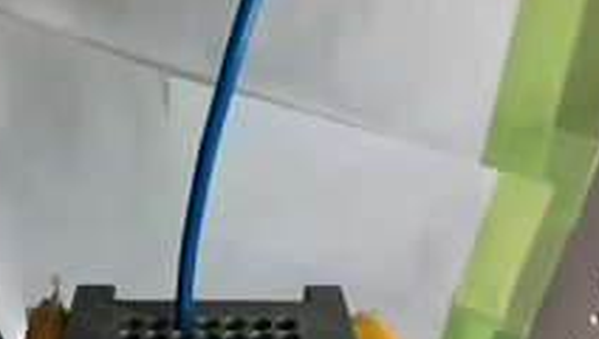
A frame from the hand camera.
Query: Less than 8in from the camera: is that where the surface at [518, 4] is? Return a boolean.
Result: False
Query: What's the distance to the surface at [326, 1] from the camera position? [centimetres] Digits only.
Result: 44.4
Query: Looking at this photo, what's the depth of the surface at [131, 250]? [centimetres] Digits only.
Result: 55.5
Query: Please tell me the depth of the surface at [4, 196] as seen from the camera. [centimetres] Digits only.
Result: 57.6
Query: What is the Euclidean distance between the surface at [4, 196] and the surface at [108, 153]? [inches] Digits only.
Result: 4.0
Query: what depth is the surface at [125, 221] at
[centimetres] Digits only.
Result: 54.6
